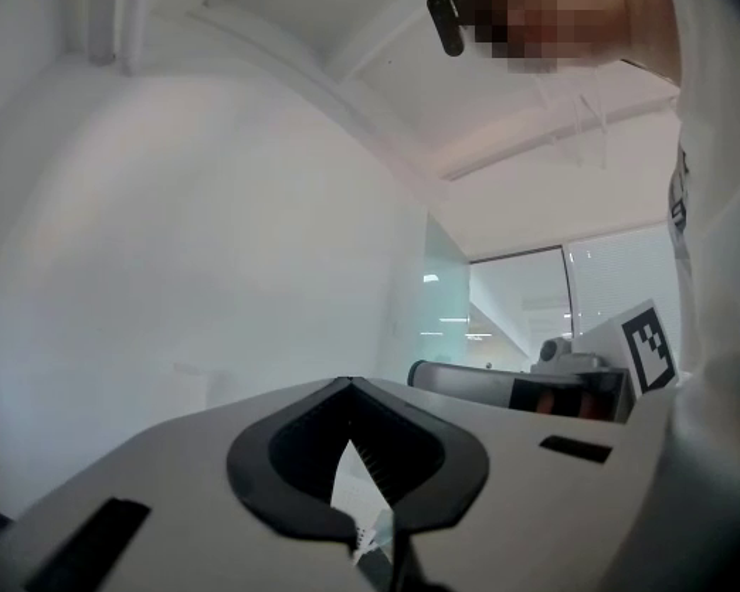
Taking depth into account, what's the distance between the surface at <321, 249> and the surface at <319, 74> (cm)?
151.2 cm
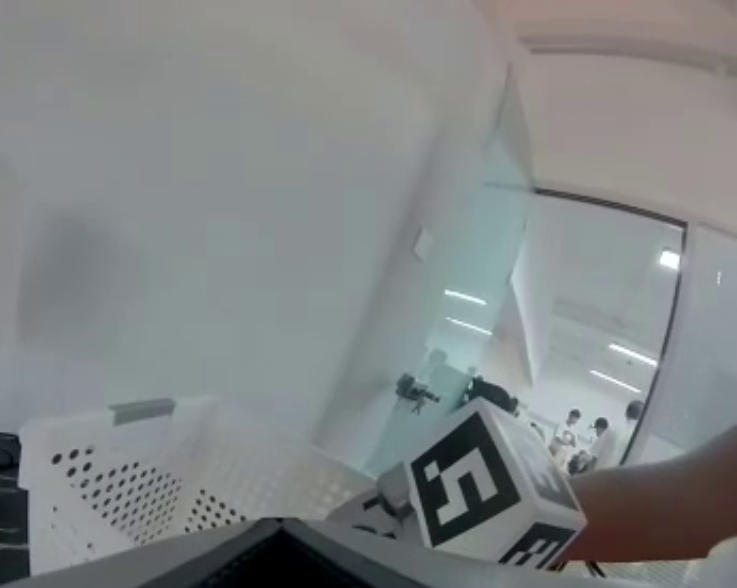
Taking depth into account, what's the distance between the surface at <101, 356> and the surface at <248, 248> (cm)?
33.5 cm
